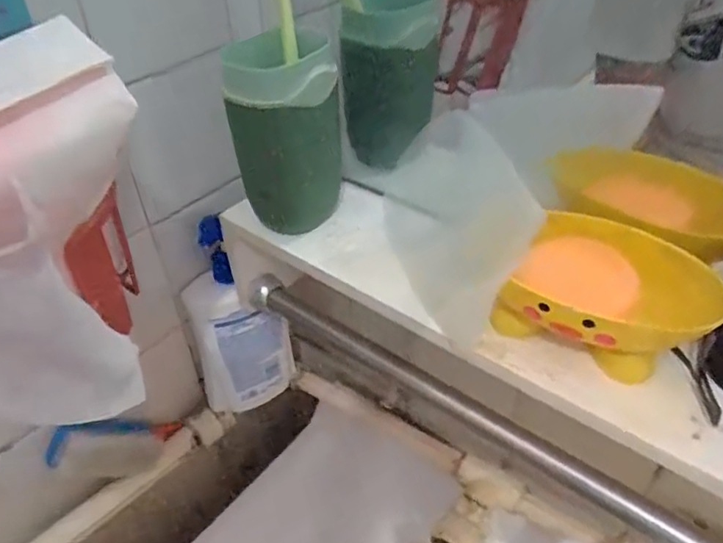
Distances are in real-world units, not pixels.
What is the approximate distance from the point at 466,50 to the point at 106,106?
413 mm

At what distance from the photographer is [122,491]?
497 millimetres

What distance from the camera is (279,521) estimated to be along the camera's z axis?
584 mm

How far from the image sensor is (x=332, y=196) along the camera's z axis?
1.383 ft

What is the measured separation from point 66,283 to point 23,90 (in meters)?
0.083

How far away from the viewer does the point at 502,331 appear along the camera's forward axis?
0.331 meters

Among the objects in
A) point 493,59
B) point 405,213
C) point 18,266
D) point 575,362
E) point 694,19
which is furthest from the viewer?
point 694,19

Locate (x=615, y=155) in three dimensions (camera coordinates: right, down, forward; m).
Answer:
(0.162, -0.074, 0.377)

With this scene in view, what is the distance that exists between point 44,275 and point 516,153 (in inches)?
11.31

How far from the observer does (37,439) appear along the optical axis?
444 mm

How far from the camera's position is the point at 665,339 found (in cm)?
27.3

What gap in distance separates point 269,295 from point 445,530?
9.13 inches

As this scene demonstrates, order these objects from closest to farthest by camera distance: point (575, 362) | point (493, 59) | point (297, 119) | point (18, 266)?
point (18, 266) → point (575, 362) → point (297, 119) → point (493, 59)

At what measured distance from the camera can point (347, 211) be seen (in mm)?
415

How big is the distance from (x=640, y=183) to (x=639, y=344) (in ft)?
0.430

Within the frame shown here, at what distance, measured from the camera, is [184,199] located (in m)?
0.471

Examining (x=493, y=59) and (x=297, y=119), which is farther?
(x=493, y=59)

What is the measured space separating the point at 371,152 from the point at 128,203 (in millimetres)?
253

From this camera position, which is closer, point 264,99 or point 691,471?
point 691,471

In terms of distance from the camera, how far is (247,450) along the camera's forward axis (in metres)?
0.696

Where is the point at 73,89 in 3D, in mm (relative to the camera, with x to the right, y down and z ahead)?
(-107, -68, 216)

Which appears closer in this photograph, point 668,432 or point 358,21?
point 668,432

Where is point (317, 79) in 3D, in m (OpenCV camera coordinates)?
(-0.026, -0.112, 0.342)
